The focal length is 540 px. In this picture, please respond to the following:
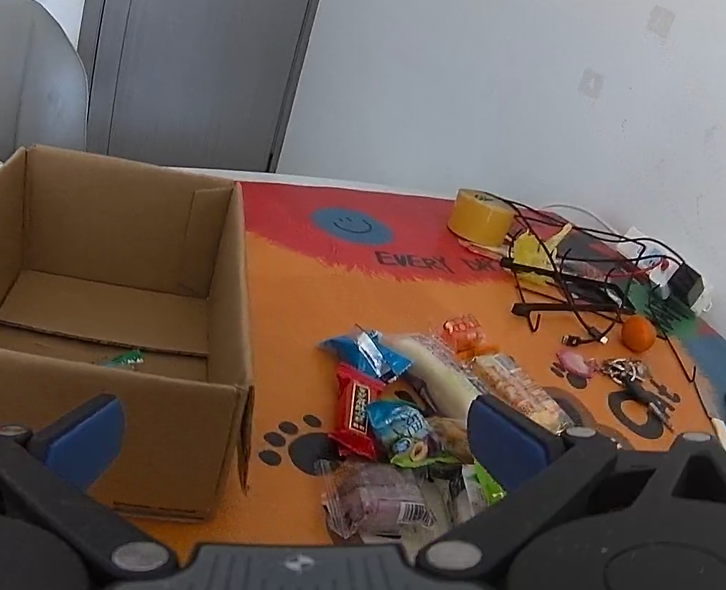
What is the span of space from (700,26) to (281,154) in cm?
172.8

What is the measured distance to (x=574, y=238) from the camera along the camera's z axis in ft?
2.740

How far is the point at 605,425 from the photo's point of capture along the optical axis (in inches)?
16.21

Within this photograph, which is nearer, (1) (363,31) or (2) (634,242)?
(2) (634,242)

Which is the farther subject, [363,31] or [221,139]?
[221,139]

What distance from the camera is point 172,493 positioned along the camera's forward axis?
0.207 m

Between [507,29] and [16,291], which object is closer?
[16,291]

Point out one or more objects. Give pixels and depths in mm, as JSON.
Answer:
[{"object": "open cardboard box", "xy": [67, 366], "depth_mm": 161}]

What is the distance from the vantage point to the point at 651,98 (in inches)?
31.91

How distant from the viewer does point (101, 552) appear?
5.7cm

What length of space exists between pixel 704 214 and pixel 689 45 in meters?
0.292

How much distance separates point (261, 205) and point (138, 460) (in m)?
0.411

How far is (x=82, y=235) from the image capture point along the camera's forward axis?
0.330 metres

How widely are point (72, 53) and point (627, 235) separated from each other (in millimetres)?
1046

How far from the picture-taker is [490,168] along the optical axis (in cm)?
117.1

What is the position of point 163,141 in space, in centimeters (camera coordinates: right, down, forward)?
(-75.9, -58.9, 189.5)

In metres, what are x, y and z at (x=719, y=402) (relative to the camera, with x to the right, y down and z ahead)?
(0.418, 0.127, 0.512)

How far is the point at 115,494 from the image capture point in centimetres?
20.3
